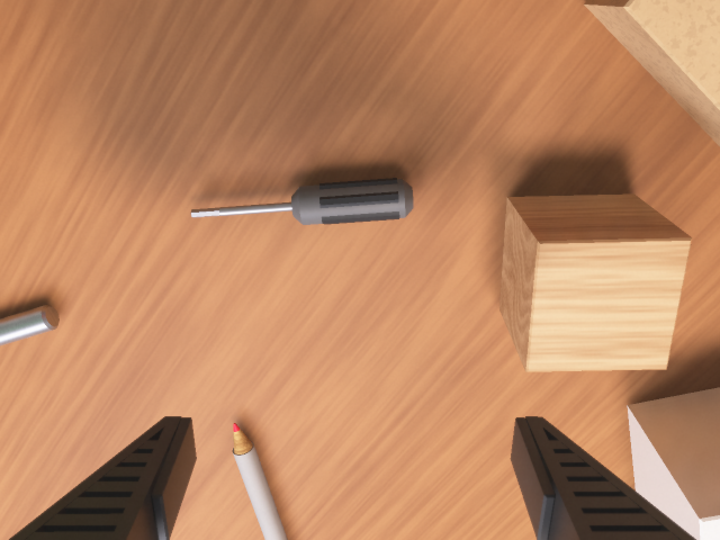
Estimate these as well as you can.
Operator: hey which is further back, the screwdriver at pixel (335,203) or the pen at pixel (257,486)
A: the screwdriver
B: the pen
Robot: B
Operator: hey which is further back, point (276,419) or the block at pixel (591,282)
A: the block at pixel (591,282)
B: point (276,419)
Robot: B
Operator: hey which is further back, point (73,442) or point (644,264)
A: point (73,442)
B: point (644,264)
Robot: A
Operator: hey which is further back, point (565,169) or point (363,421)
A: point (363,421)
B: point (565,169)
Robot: A
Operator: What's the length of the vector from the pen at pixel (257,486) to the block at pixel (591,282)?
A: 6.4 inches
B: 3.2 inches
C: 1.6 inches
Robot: A
